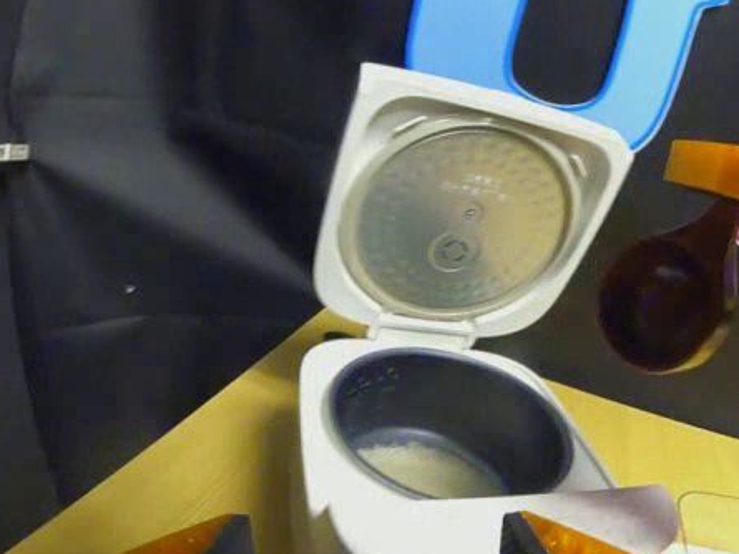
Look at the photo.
From the camera, how far is point (x=168, y=221)?

About 0.724 meters.

Is point (x=266, y=546) less than 0.2 meters from the camera?

no

Determine whether the rice cooker at pixel (x=407, y=506) or point (x=304, y=189) is closer to the camera.

That would be the rice cooker at pixel (x=407, y=506).

Tell me the distance between the camera and point (x=63, y=213).

Its depth is about 0.642 meters.

Between point (x=603, y=415) and point (x=279, y=505), which is nearer the lens?

It's point (x=279, y=505).

Camera distance of point (x=52, y=121)?

Approximately 0.584 meters.

What is the direct line distance between point (x=266, y=546) and the rice cooker at pixel (x=407, y=506)?

It's about 0.212 meters.

